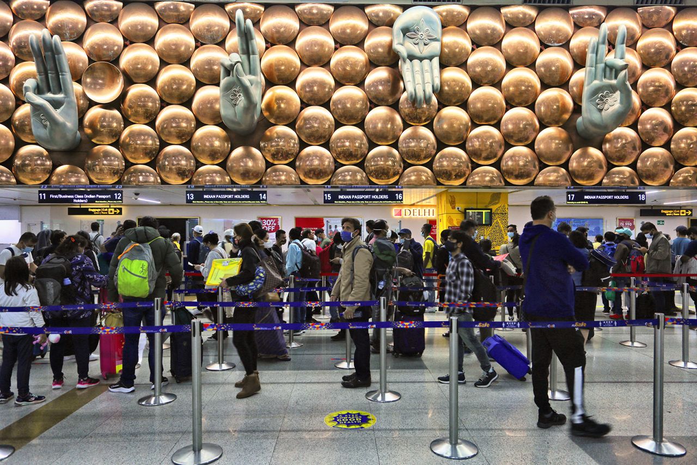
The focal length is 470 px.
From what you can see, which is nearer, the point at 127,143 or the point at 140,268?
the point at 140,268

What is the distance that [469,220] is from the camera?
5.45m

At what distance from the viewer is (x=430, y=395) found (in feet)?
16.0

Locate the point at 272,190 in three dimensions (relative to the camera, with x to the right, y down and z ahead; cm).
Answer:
(-175, -96, 1074)

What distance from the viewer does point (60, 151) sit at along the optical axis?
358 inches

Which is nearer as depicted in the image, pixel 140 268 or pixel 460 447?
pixel 460 447

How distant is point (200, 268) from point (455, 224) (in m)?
5.41

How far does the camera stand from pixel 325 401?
4.71m

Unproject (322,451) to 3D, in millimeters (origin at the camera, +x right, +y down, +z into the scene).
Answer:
(-200, 1691, 3605)

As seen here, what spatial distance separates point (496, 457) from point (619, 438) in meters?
1.13

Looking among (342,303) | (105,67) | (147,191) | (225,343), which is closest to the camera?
(342,303)

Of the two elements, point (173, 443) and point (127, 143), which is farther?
point (127, 143)

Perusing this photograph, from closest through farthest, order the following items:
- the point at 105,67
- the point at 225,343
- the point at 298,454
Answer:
the point at 298,454 < the point at 225,343 < the point at 105,67

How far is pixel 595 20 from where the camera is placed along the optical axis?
949cm

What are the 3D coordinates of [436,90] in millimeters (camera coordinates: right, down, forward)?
(1671, -2696, 8859)

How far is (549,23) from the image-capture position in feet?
30.8

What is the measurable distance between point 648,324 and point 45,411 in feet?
18.0

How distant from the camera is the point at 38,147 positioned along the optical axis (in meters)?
9.02

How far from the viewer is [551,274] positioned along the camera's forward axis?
372cm

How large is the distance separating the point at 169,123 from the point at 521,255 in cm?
740

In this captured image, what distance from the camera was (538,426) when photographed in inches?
157

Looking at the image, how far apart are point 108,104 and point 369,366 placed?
24.2 feet

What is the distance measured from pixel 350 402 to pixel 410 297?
2.10 m
